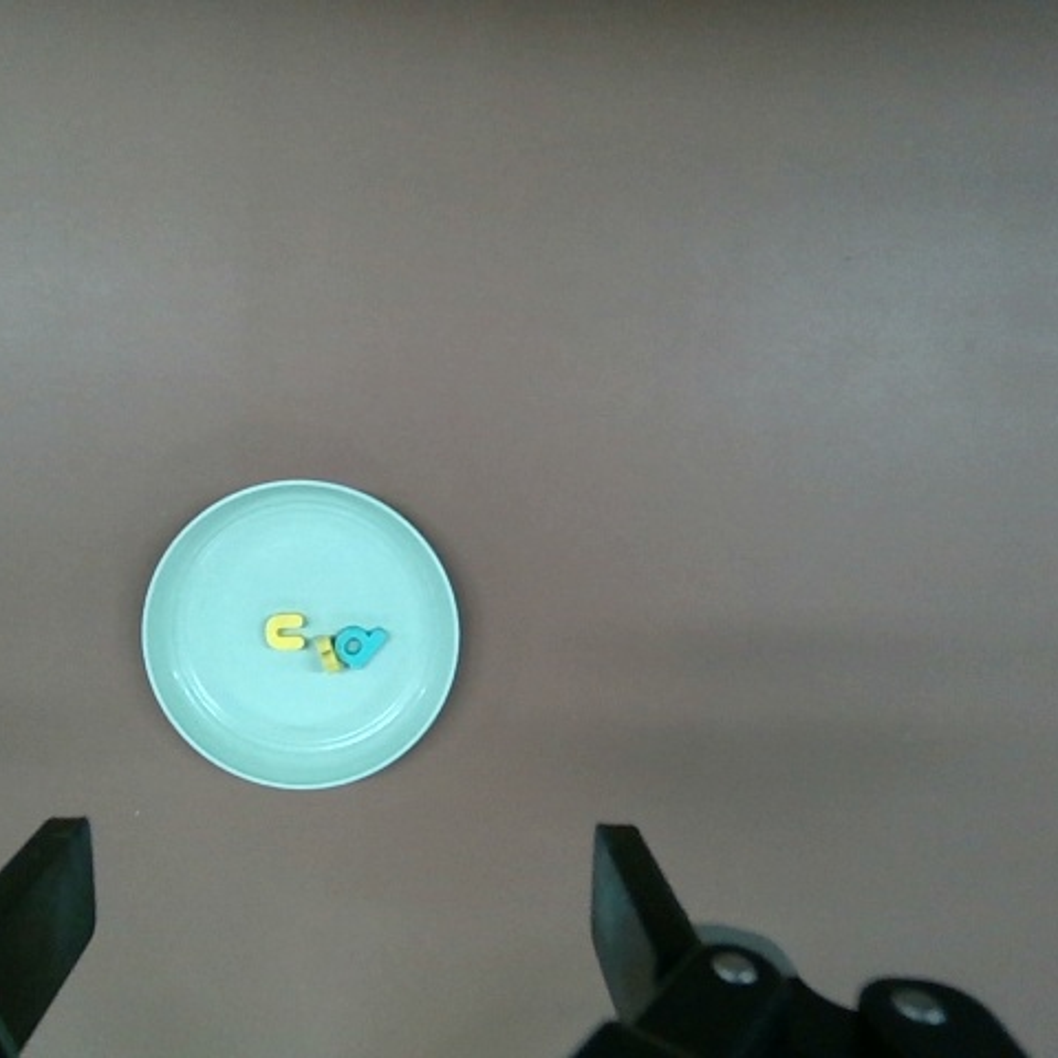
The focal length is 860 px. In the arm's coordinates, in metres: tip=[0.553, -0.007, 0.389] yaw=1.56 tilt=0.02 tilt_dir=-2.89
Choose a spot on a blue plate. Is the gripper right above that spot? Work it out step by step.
Blue plate: pixel (316, 549)
Spot straight below the gripper: (387, 567)
Gap right in the image ~ -0.045 m
Gap up in the image ~ 0.012 m
Image right, in the arm's axes = (cos(yaw), sin(yaw)) = (cos(1.56), sin(1.56)) = (0.011, 1.000)
Image up, in the arm's axes = (-sin(yaw), cos(yaw)) = (-1.000, 0.011)
Move = gap right * image right + gap up * image up = -0.045 * (0.011, 1.000) + 0.012 * (-1.000, 0.011) = (-0.012, -0.045) m
Goal = tip + move = (0.553, -0.007) + (-0.012, -0.045) = (0.541, -0.052) m
Distance to move = sqrt((-0.012)**2 + (-0.045)**2) = 0.047 m
Lined up (within 0.02 m)? 0.047 >= 0.02, so no
